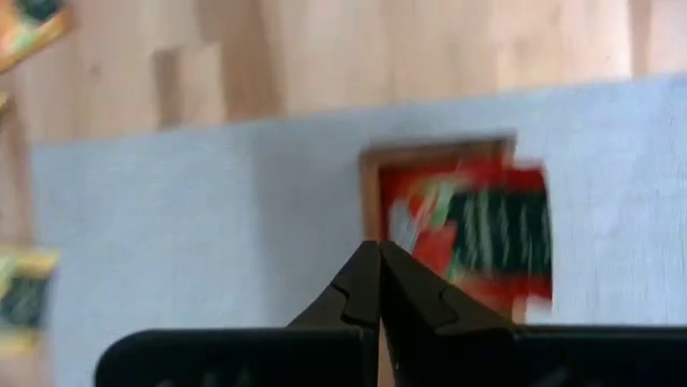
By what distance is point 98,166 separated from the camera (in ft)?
0.746

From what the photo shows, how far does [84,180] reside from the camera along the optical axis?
0.227 metres

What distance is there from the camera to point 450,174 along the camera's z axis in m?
0.173

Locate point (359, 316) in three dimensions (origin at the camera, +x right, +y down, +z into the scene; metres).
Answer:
(0.002, 0.021, 0.061)

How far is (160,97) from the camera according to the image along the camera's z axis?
0.745ft

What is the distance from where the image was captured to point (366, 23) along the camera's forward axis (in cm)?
22.7

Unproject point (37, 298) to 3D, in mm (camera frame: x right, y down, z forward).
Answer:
(-205, 68, 226)

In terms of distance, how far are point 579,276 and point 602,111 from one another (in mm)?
108

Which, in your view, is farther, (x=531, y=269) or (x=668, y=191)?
(x=668, y=191)

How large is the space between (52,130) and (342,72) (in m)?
0.195

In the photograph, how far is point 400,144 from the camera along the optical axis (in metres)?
0.226

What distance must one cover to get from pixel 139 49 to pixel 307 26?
11.2 centimetres

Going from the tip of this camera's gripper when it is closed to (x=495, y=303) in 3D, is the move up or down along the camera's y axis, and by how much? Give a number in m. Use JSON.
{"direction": "down", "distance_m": 0.035}

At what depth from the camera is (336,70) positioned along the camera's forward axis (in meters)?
0.226

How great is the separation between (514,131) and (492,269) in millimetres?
103

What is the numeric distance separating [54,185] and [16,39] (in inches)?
3.80

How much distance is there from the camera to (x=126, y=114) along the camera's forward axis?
227 mm

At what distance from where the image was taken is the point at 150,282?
0.745 feet

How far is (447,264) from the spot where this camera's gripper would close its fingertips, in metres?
0.080

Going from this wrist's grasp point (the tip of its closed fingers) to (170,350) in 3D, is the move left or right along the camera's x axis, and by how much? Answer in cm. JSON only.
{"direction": "left", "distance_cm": 2.9}

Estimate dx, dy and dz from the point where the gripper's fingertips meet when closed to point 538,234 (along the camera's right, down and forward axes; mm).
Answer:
(77, 0, 52)

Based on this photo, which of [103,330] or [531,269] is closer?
[531,269]

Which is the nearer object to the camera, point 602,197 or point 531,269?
point 531,269

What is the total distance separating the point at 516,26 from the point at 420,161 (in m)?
0.127

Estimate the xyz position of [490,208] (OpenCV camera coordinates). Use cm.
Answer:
(6.7, 0.6, 16.6)
